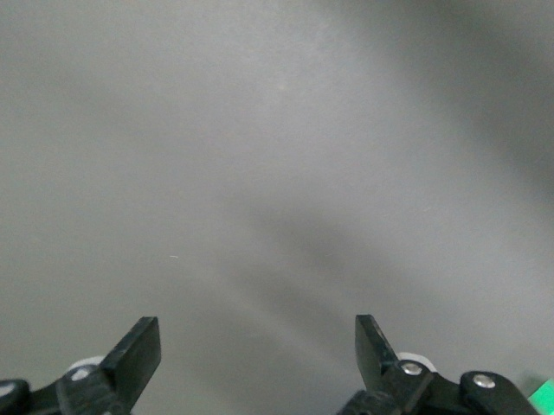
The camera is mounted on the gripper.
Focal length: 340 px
point column 275, row 264 camera distance	45 cm
point column 60, row 36 depth estimate	41 cm
farther of point column 109, row 98 and point column 35, row 270	point column 35, row 270
camera-to-point column 336, row 263 distance	44 cm
point column 144, row 60 depth estimate	41 cm
